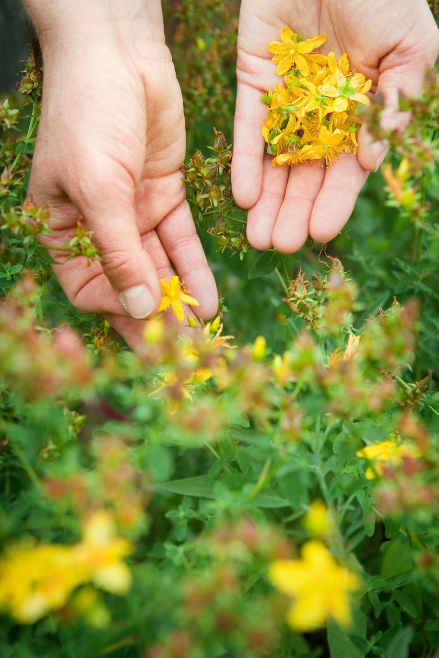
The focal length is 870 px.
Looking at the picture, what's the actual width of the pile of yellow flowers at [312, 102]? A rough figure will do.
6 centimetres.
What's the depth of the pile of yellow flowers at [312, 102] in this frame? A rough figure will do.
47 centimetres.
